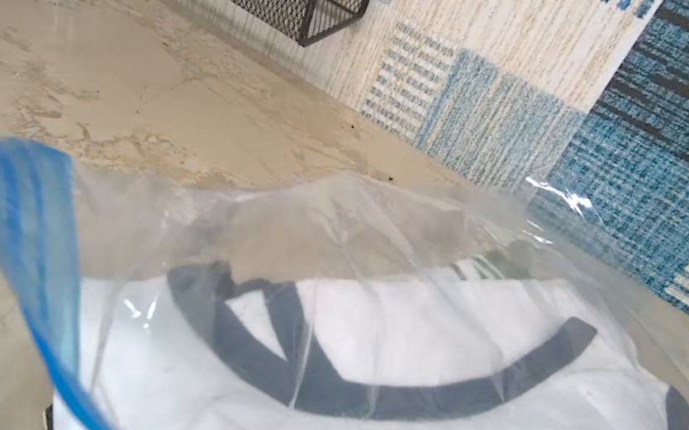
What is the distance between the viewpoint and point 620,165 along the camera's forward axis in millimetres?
543

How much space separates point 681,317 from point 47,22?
65.7cm

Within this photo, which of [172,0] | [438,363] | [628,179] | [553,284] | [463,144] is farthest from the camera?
[172,0]

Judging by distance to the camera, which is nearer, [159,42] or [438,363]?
[438,363]

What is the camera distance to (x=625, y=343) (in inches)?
14.41

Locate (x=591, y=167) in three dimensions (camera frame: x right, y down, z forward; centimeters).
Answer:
(23.2, -4.3, 55.3)

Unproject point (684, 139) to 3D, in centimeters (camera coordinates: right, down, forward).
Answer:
(29.4, -6.2, 51.5)

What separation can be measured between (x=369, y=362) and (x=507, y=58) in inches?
14.71

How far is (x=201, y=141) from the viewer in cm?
46.1

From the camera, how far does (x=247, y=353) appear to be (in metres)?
0.257

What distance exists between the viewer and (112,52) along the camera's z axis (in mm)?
515

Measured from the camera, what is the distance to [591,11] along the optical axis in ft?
1.662

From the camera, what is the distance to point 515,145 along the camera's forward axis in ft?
1.882

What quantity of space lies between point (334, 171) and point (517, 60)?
0.671 feet

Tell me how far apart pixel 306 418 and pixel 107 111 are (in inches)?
12.30

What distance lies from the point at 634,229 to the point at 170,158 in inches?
17.11

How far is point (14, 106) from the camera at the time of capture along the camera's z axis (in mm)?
401

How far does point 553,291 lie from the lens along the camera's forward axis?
0.372 meters

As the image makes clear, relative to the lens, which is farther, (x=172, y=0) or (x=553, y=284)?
(x=172, y=0)

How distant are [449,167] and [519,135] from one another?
0.252 feet

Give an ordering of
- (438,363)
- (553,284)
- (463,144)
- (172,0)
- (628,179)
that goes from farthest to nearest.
(172,0) → (463,144) → (628,179) → (553,284) → (438,363)

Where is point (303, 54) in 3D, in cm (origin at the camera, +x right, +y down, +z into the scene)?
(-5.0, -17.2, 63.1)
